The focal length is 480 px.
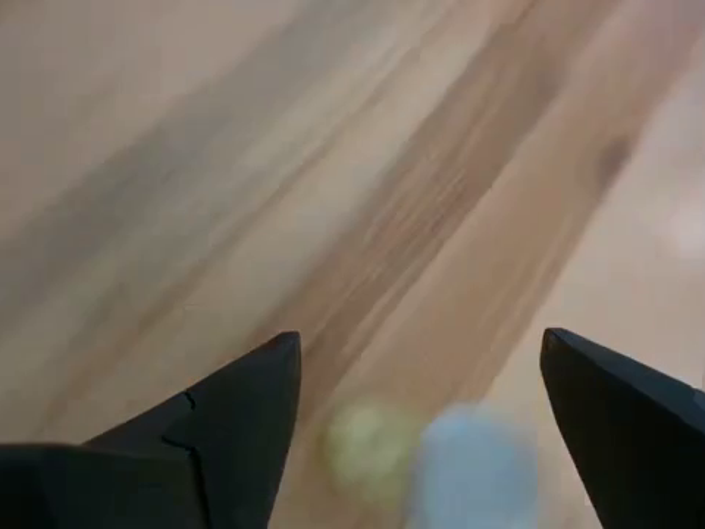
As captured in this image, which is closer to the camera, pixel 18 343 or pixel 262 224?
pixel 18 343

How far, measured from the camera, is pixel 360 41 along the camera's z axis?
16.0 centimetres

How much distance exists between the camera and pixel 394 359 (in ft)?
0.480

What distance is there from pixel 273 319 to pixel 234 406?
65 mm

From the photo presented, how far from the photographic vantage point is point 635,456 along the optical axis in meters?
0.071

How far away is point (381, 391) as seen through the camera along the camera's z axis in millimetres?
143

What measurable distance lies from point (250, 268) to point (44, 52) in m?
0.075

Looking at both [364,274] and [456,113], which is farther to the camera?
[456,113]

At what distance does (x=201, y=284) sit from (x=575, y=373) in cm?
9.4

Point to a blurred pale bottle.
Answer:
(469, 463)

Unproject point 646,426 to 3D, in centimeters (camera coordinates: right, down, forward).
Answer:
(4.4, 2.4, 6.8)

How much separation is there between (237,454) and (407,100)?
0.426 ft

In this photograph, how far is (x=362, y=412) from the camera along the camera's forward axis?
14.0cm

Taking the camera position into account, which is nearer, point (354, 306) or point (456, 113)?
point (354, 306)

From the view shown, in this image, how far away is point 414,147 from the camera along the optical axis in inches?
6.34

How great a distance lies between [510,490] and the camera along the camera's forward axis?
15.3 cm

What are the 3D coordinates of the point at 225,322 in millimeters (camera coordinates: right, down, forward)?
(-34, 16, 131)

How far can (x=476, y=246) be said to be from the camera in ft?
0.537
